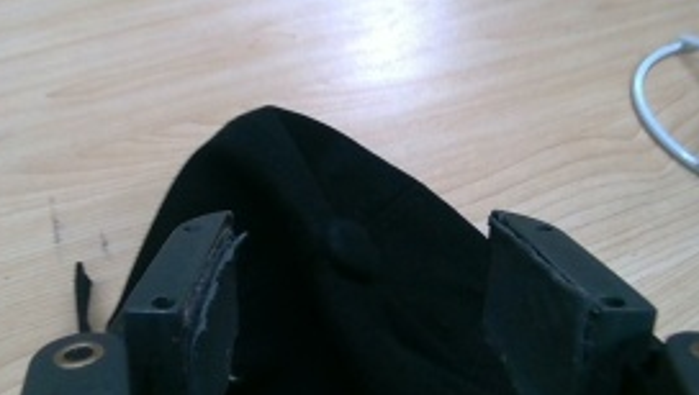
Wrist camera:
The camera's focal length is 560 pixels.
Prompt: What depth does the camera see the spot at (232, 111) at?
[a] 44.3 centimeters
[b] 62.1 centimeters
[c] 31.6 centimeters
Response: [c]

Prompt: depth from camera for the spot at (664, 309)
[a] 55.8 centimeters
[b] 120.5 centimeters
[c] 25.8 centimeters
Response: [c]

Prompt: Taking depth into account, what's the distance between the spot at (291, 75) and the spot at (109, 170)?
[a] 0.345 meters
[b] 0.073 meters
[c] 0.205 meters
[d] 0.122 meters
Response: [d]

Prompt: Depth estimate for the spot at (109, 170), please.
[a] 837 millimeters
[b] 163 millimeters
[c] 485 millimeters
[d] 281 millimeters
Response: [d]

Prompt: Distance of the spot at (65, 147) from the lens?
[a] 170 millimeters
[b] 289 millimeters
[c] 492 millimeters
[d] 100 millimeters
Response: [b]

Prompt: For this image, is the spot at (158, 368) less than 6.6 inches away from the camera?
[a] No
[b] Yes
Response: [b]

